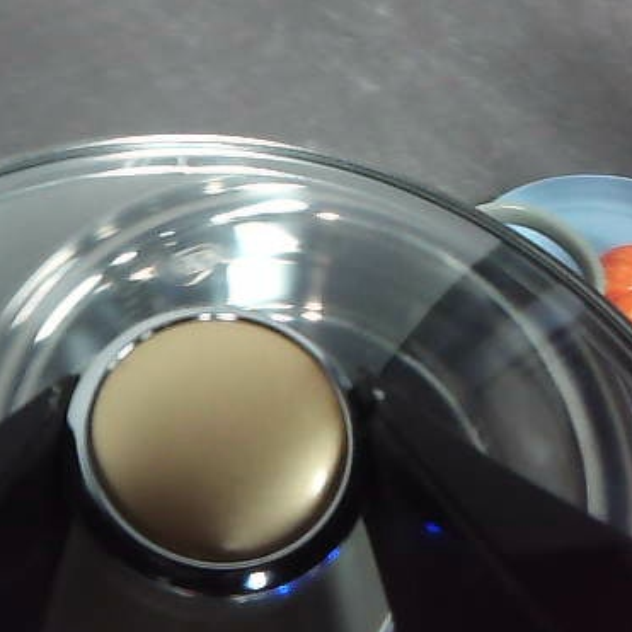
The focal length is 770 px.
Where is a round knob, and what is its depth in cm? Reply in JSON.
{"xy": [220, 431], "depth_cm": 10.3}
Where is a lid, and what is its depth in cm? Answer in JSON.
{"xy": [143, 298], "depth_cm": 17.8}
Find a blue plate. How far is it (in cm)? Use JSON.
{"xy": [614, 210], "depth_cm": 49.5}
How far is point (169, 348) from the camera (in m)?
0.111
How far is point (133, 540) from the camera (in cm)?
9.7
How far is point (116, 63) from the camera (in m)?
0.597
